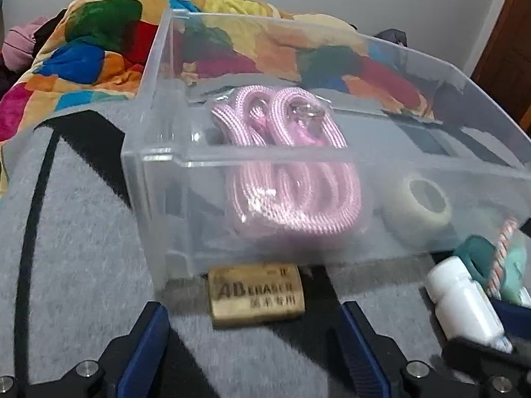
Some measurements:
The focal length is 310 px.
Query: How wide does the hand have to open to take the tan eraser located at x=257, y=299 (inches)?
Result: Just about 1.0 inches.
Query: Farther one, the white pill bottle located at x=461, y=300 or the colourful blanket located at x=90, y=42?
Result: That would be the colourful blanket.
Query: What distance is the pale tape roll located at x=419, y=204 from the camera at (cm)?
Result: It's about 11.8 centimetres away.
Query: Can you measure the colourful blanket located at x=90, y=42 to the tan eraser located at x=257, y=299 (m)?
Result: They're about 0.593 metres apart.
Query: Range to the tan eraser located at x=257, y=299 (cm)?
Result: Maybe 12.6 centimetres.
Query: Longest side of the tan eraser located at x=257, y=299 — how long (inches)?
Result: Approximately 1.6 inches.
